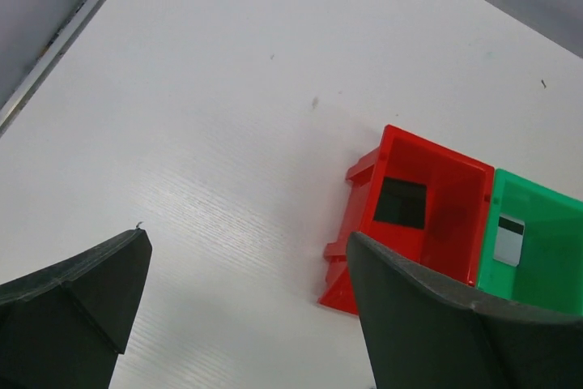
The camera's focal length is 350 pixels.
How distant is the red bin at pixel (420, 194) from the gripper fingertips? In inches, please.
Approx. 12.6 in.
